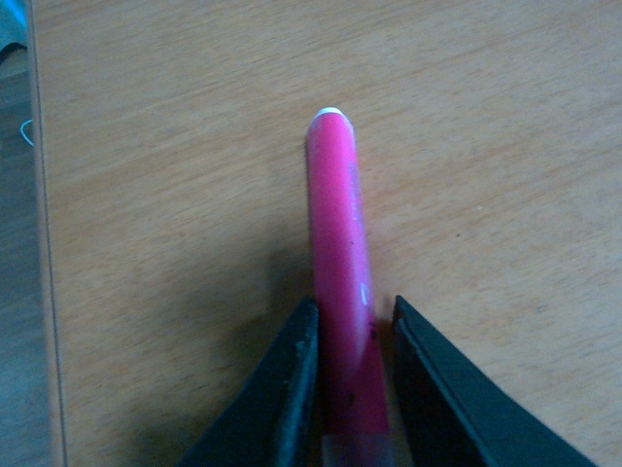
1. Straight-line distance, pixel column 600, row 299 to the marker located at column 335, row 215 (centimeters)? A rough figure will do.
8 cm
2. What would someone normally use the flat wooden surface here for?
It looks like a tabletop, which is normally used for putting things on or working at.
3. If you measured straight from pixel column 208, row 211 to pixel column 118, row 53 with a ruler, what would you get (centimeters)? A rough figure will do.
10 cm
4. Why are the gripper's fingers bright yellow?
They aren't yellow; they're dark, nearly black.
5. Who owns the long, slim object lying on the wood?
I can't tell from the photo who owns it.
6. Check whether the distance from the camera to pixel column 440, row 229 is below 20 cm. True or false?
True
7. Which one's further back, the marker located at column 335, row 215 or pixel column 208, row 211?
Pixel column 208, row 211
